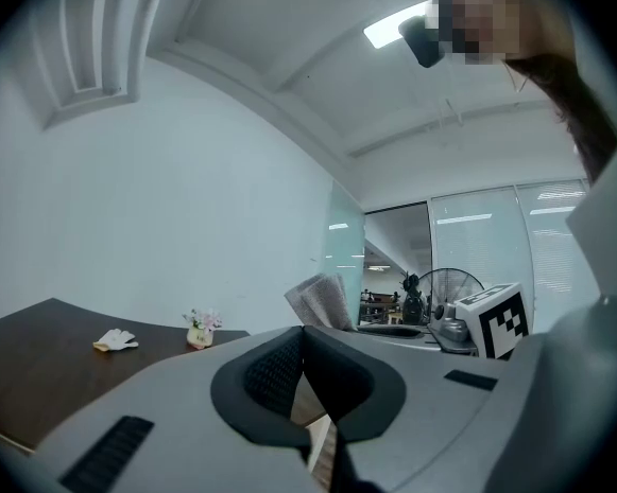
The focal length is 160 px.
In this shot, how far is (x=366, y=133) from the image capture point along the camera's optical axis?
2.434 m

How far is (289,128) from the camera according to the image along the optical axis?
5.919ft

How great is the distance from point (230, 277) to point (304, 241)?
78.7 centimetres

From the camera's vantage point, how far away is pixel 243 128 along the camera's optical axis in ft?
3.869

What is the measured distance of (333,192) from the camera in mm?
2062

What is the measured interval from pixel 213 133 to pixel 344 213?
5.786ft

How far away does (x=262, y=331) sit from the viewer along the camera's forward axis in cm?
110.7

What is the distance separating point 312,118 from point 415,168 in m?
1.785

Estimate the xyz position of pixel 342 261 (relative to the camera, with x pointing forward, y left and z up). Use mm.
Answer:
(1997, -429, -187)

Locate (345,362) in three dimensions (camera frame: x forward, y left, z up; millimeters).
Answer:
(65, -18, -54)

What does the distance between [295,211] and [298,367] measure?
1506 mm

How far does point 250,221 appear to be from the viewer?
1.171 m

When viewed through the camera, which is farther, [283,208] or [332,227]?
[332,227]

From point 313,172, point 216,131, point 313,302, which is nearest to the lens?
point 313,302

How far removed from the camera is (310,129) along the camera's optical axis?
6.856 ft

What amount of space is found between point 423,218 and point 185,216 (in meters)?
3.055

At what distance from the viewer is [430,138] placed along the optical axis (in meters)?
1.993

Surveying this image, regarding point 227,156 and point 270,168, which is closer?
point 227,156

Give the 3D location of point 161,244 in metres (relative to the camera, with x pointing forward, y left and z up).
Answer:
(0.726, 0.841, 0.017)

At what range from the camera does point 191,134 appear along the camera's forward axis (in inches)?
33.89

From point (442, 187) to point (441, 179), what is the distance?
0.412 ft

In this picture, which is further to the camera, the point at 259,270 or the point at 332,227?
the point at 332,227

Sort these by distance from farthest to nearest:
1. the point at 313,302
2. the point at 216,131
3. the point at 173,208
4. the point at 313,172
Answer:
the point at 313,172
the point at 216,131
the point at 173,208
the point at 313,302
